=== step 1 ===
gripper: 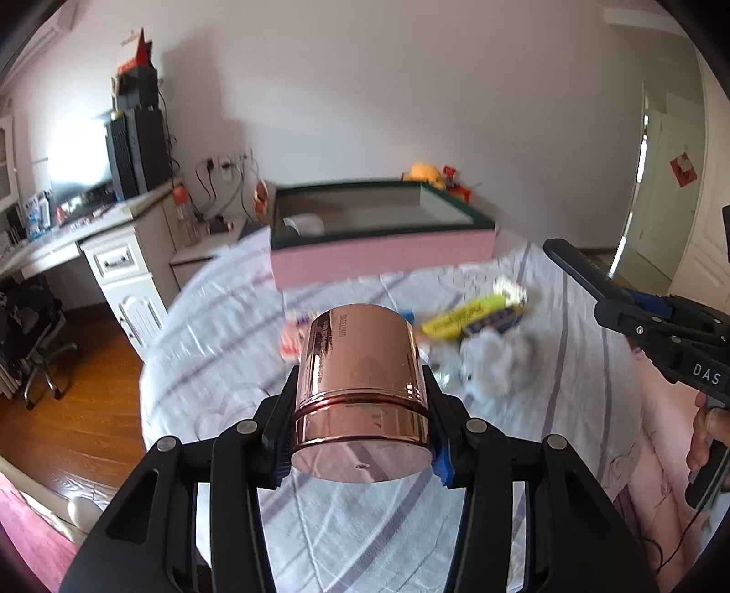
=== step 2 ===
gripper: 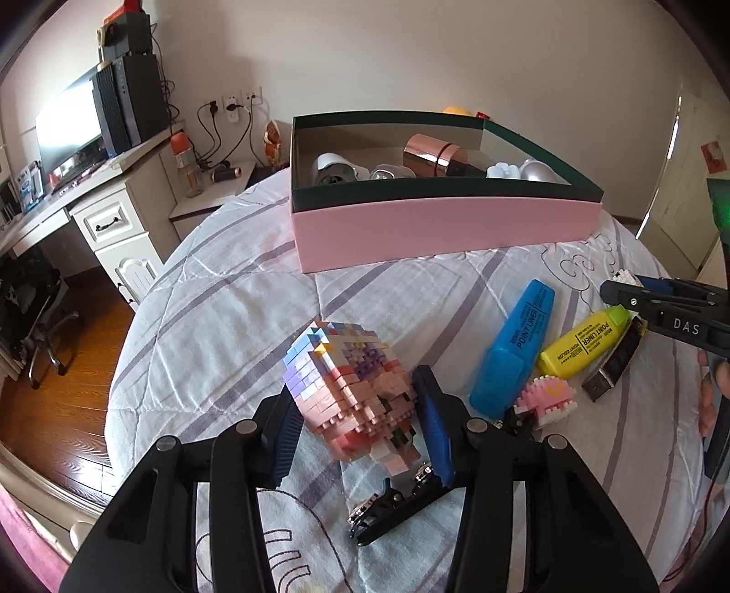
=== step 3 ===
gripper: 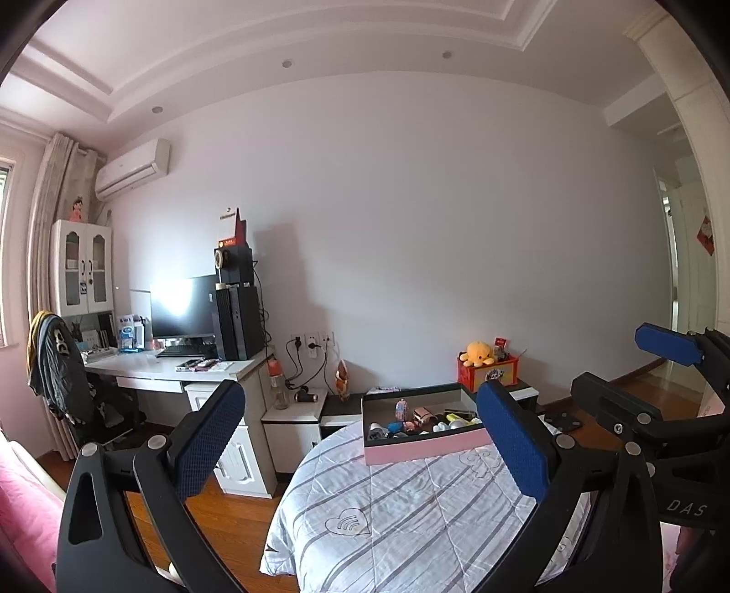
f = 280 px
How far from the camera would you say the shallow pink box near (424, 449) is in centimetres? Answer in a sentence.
As far as I can tell, the shallow pink box near (424, 449) is 48 centimetres from the camera.

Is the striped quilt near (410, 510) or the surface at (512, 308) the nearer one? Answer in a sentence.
Out of the striped quilt near (410, 510) and the surface at (512, 308), closest to the camera is the striped quilt near (410, 510).

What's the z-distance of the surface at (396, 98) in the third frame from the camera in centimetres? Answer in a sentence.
The surface at (396, 98) in the third frame appears at a camera distance of 155 centimetres.

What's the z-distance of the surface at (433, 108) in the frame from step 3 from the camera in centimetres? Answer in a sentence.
Measured from the camera, the surface at (433, 108) in the frame from step 3 is 155 centimetres away.

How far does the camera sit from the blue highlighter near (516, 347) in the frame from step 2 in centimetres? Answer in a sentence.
Looking through the camera, the blue highlighter near (516, 347) in the frame from step 2 is about 12 centimetres away.

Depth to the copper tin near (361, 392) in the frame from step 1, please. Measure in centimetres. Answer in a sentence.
Relative to the camera, the copper tin near (361, 392) in the frame from step 1 sits at a depth of 7 centimetres.

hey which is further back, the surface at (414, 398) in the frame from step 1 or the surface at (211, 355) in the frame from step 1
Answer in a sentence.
Comparing the surface at (414, 398) in the frame from step 1 with the surface at (211, 355) in the frame from step 1, the object at greater depth is the surface at (211, 355) in the frame from step 1.

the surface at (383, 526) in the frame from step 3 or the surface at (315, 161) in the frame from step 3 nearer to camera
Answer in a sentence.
Looking at the surface at (383, 526) in the frame from step 3 and the surface at (315, 161) in the frame from step 3, what sits nearer the lens is the surface at (383, 526) in the frame from step 3.

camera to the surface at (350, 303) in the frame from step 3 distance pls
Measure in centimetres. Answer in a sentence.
The camera depth at the surface at (350, 303) in the frame from step 3 is 160 centimetres.

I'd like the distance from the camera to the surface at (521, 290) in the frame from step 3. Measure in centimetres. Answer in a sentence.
Measured from the camera, the surface at (521, 290) in the frame from step 3 is 158 centimetres away.

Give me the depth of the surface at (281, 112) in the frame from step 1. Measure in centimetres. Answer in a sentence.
As far as I can tell, the surface at (281, 112) in the frame from step 1 is 104 centimetres from the camera.

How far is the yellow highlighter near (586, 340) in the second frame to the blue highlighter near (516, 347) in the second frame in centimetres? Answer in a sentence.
Going straight from the yellow highlighter near (586, 340) in the second frame to the blue highlighter near (516, 347) in the second frame covers 6 centimetres.

